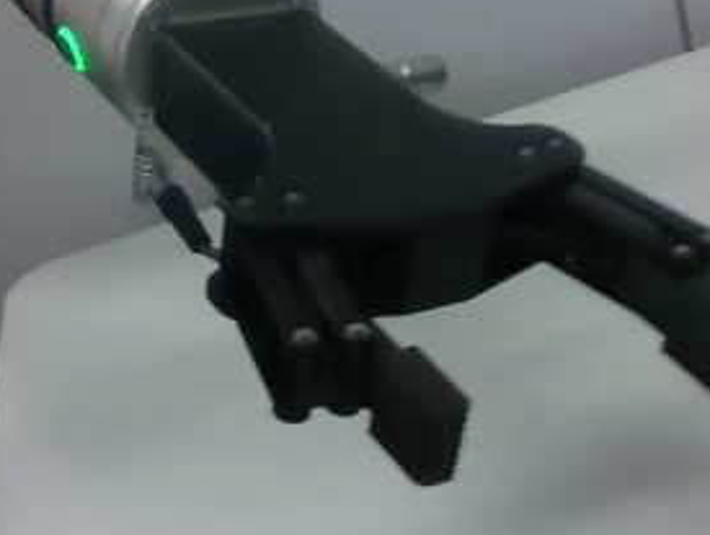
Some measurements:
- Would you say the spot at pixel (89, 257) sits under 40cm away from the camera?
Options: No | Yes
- No
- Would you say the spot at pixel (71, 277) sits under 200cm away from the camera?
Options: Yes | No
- Yes
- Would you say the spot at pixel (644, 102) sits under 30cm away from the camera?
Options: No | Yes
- No
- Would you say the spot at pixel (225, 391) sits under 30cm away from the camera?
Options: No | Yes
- No
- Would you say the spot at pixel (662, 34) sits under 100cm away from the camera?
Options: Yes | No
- Yes
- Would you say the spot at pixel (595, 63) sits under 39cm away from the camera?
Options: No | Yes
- No
